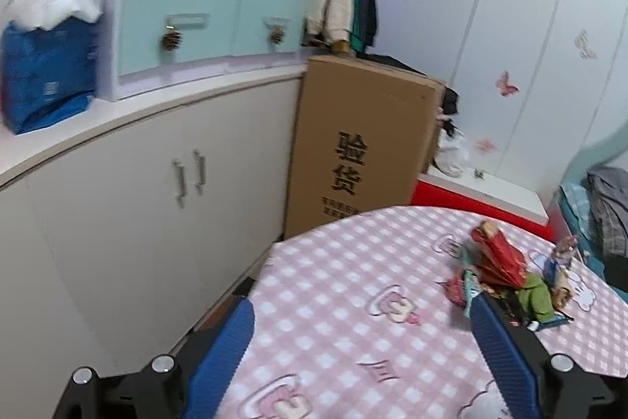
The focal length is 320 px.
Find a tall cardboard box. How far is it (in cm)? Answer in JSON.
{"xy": [365, 125], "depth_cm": 98.3}
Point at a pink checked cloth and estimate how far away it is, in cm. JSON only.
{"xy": [365, 418], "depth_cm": 19.9}
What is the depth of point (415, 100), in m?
0.90
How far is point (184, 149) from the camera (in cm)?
62.1
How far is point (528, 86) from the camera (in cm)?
133.1
